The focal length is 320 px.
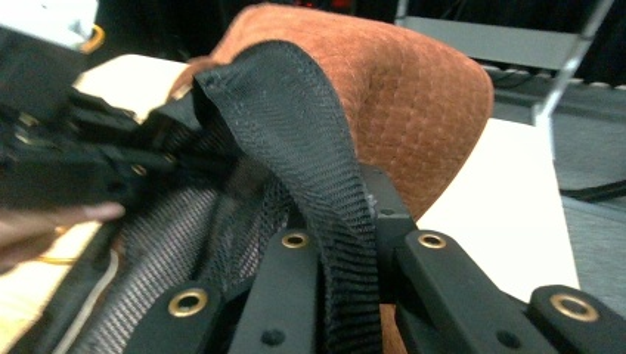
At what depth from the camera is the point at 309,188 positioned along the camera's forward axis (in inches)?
3.07

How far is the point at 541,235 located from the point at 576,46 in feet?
4.824

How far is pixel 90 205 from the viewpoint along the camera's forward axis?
0.150 m

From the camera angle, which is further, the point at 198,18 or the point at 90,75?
the point at 198,18

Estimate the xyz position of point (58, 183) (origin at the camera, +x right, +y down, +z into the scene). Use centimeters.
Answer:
(-10.9, 0.3, 13.6)

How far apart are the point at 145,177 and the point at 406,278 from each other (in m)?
0.138

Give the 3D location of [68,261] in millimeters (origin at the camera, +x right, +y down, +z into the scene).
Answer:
(-235, 82, 307)

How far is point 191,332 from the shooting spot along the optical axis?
0.052 m

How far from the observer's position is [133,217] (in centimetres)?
15.6

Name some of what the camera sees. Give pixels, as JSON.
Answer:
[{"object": "black inner band", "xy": [310, 170]}]

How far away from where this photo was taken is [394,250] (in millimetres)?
75

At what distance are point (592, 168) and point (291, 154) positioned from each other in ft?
5.443

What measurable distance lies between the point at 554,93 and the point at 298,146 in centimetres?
179.5

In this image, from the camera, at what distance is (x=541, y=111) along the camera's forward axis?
1.519 m

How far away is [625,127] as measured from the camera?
150.3 cm

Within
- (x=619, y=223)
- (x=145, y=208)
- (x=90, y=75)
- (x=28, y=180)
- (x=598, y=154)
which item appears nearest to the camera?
(x=28, y=180)

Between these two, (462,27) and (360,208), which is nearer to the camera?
(360,208)

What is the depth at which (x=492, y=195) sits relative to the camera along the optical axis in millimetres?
368
